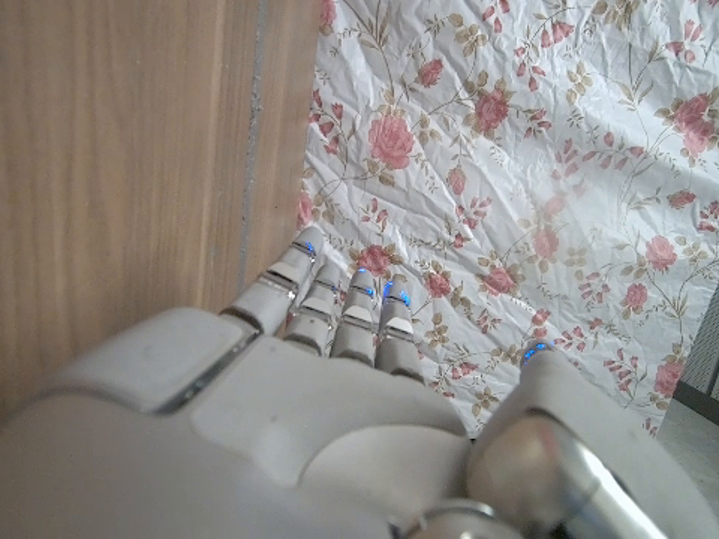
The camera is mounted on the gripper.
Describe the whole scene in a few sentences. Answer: A light grey robot hand extends from the bottom of the view, with its fingers pointing away from the camera and small blue lights near the tips. Beyond it is a wrinkled white material covered in pink roses and brownish leaves. A wood-grain surface with a thin grey seam fills the left side, and a dark mesh-like object is partly visible at the right edge.
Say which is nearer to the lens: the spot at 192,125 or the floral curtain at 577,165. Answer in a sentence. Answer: The spot at 192,125 sits closer.
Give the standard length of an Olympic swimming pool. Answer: An Olympic swimming pool is 50 metres long.
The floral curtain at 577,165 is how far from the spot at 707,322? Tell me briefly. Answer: Around 119.6 cm.
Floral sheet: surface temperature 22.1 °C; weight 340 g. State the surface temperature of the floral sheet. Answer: 22.1 °C
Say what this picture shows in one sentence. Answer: A pale robotic hand with blue lights near its fingertips reaches toward a crinkled white sheet printed with pink roses, beside a wood-grain surface.
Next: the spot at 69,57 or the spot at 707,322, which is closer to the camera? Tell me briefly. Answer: The spot at 69,57, it seems.
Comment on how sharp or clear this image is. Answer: The image is slightly soft and hazy, with a pale smudge over part of the right side.
